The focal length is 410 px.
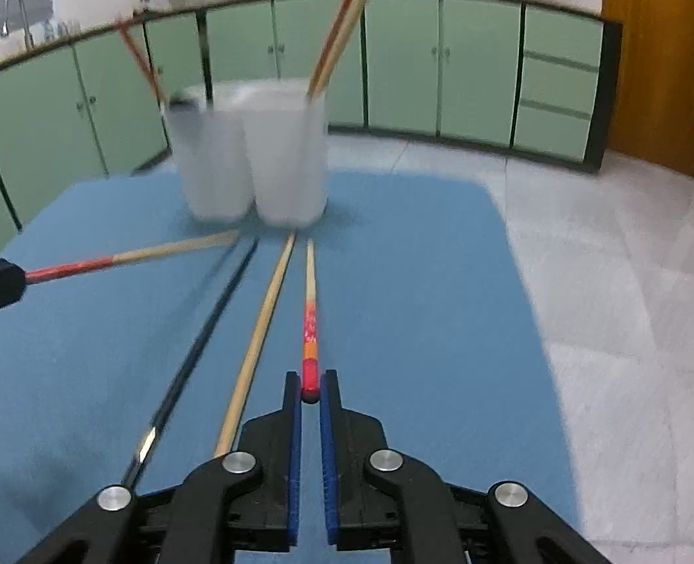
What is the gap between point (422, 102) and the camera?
178.7cm

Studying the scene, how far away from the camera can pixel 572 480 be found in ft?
0.598

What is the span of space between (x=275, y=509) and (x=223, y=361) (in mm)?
203

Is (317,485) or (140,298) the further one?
(140,298)

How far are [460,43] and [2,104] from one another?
188.8 cm

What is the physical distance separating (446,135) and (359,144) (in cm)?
43.7

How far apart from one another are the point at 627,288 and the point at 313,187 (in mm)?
1165

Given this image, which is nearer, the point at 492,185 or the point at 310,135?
the point at 310,135

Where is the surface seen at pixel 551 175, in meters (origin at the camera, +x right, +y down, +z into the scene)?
(0.960, -0.488, 1.664)

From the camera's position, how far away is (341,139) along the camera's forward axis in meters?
1.983

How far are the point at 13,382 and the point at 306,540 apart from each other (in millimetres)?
250

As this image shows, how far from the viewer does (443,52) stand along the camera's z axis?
5.224ft

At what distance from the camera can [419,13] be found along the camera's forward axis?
1.504m

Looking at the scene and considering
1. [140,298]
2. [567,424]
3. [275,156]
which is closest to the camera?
[140,298]

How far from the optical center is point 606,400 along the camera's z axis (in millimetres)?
772

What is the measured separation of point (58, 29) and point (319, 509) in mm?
2420

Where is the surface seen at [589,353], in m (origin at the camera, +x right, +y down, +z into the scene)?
(0.619, 0.180, 0.880)

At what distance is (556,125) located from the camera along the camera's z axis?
5.259 ft

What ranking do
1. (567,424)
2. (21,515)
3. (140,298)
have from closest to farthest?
(21,515), (140,298), (567,424)

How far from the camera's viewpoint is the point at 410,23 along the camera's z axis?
155.0cm

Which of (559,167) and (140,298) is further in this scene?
(559,167)

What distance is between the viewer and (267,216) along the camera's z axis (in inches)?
15.04

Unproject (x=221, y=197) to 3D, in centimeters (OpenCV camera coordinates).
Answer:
(-12.1, -8.2, 37.2)
